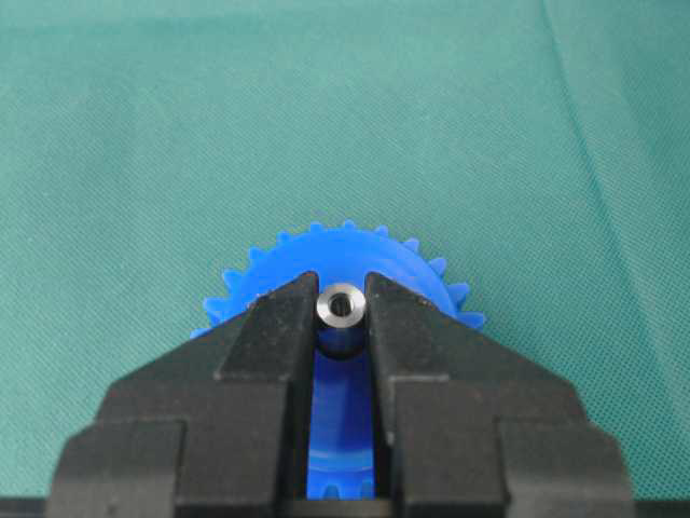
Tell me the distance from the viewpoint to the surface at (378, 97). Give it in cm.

Somewhere near 25.5 centimetres.

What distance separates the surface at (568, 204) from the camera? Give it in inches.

The surface at (568, 204) sits about 9.3 inches away.

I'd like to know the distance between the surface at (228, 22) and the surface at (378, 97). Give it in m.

It's about 0.068 metres.

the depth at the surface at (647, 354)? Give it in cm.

21.4 centimetres or so.

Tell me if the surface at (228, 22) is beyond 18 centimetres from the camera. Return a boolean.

true

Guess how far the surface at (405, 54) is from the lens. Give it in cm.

It's roughly 26.4 centimetres from the lens.

